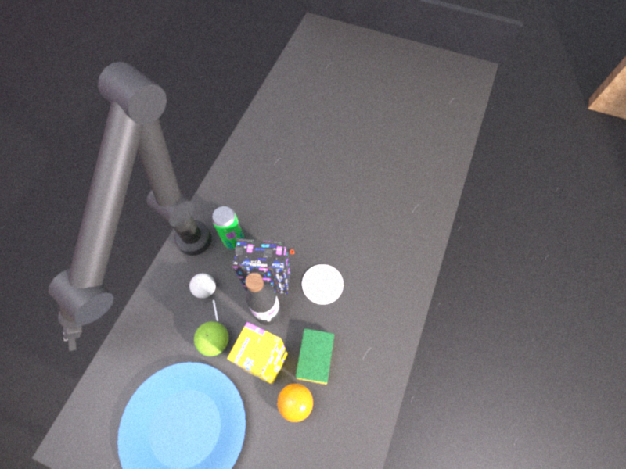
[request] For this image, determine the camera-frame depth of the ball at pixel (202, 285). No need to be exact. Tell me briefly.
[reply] Depth: 88 cm.
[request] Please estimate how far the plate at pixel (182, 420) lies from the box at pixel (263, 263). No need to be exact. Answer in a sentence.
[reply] I'd say 37 cm.
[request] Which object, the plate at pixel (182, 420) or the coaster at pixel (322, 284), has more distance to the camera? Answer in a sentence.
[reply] The coaster is further away.
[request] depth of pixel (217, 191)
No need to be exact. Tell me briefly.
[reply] Around 105 cm.
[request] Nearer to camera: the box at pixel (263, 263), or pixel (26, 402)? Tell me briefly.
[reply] Looks like the box at pixel (263, 263).
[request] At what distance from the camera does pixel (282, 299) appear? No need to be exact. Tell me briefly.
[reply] 92 cm from the camera.
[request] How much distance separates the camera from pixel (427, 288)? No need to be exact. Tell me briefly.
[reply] Approximately 93 cm.
